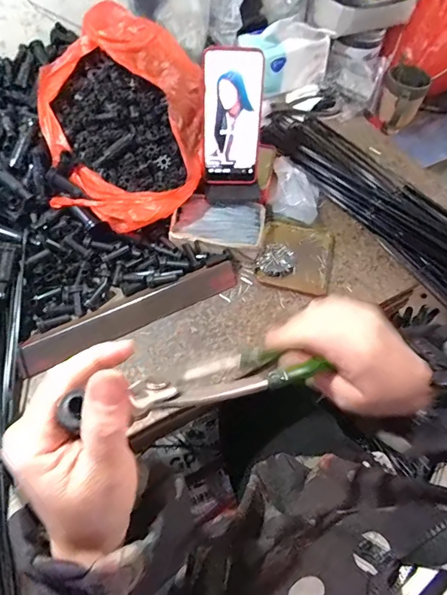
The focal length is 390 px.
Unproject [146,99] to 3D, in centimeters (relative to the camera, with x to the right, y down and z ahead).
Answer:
(-10.8, -27.9, 55.3)

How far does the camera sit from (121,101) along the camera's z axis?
542mm

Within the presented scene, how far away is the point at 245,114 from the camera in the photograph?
0.523m

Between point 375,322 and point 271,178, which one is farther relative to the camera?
point 271,178

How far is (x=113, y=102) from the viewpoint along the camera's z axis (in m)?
0.540

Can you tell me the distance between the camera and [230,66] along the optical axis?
48.4 centimetres

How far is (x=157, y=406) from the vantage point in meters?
0.206

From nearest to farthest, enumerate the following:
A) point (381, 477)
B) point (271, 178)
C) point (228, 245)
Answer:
point (381, 477) → point (228, 245) → point (271, 178)

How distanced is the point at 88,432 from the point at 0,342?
1.077 feet

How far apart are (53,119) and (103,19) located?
158mm

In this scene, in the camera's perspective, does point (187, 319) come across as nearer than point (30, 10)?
Yes

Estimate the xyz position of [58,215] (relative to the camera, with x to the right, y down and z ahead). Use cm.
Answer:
(-21.8, -10.9, 52.1)

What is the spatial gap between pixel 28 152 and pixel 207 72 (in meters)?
0.254

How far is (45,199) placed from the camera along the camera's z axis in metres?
0.523

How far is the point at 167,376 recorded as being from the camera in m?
0.472

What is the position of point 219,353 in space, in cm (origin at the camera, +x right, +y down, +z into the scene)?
(-0.5, 7.1, 49.4)

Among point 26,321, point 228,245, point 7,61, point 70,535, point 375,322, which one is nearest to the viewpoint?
point 70,535

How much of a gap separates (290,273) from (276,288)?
34 mm

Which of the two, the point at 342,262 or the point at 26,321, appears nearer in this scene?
the point at 26,321

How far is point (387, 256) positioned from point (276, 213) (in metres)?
0.177

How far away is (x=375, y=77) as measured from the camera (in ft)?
2.552

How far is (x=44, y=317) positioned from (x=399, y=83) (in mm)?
752

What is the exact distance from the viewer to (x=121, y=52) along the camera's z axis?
1.647 ft
